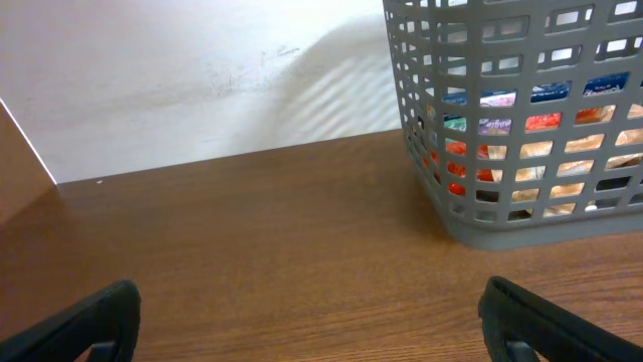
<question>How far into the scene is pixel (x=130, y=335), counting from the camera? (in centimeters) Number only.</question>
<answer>8.5</answer>
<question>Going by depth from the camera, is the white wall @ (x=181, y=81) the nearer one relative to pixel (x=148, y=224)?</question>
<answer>No</answer>
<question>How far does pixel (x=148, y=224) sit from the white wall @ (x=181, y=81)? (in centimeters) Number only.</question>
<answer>25.6</answer>
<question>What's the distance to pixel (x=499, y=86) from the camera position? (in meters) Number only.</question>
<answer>0.220</answer>
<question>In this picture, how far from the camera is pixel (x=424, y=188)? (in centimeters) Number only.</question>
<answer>42.8</answer>
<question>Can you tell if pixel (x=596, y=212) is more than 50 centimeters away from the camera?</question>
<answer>No</answer>
